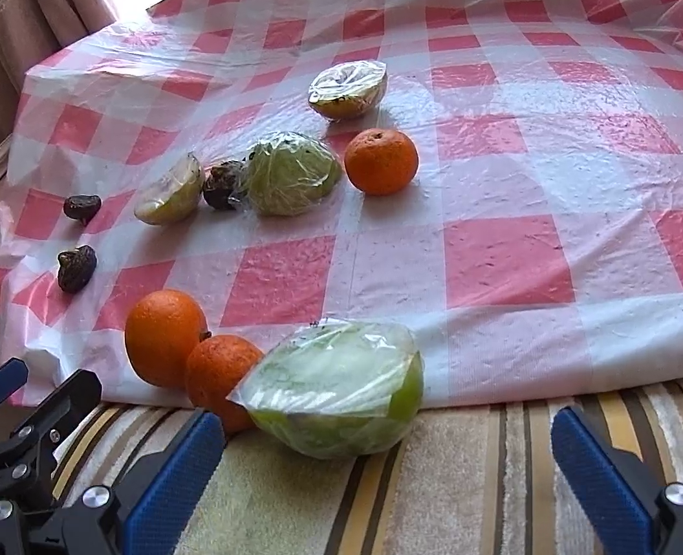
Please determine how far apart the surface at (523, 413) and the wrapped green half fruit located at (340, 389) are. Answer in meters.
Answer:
About 0.068m, straight-line.
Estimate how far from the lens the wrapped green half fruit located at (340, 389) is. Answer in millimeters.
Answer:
Its depth is about 115mm.
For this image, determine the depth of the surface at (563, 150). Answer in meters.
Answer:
It's 0.210m away.
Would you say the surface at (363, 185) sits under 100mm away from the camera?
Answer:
no
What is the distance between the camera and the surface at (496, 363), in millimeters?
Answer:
I'd estimate 140mm.
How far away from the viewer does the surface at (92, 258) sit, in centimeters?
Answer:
Looks like 27.7cm.
